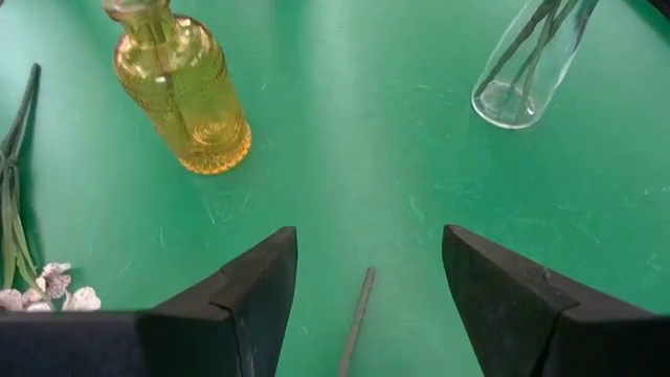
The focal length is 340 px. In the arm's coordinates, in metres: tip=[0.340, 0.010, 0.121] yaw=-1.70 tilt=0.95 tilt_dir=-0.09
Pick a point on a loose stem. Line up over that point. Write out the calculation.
Loose stem: pixel (358, 318)
Spot straight below the gripper: (362, 325)
Error right in the image ≈ -0.002 m
Error up in the image ≈ 0.004 m
Image right, in the arm's axes = (cos(yaw), sin(yaw)) = (cos(-1.70), sin(-1.70)) = (-0.129, -0.992)
Image up, in the arm's axes = (-sin(yaw), cos(yaw)) = (0.992, -0.129)
Move = error right · image right + error up · image up = -0.002 · (-0.129, -0.992) + 0.004 · (0.992, -0.129) = (0.004, 0.001) m
New position = tip + move = (0.340, 0.010) + (0.004, 0.001) = (0.344, 0.011) m
Length of the move = √(0.004² + 0.001²) = 0.004 m
Lined up already (within 0.02 m)? 0.004 < 0.02, so yes
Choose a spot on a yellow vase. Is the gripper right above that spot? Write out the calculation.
Yellow vase: pixel (185, 96)
Spot straight below the gripper: (362, 325)
Error right in the image ≈ -0.104 m
Error up in the image ≈ 0.115 m
Image right, in the arm's axes = (cos(yaw), sin(yaw)) = (cos(-1.70), sin(-1.70)) = (-0.129, -0.992)
Image up, in the arm's axes = (-sin(yaw), cos(yaw)) = (0.992, -0.129)
Move = error right · image right + error up · image up = -0.104 · (-0.129, -0.992) + 0.115 · (0.992, -0.129) = (0.127, 0.088) m
New position = tip + move = (0.340, 0.010) + (0.127, 0.088) = (0.467, 0.098) m
Length of the move = √(0.127² + 0.088²) = 0.155 m
Lined up (within 0.02 m)? 0.155 ≥ 0.02, so no
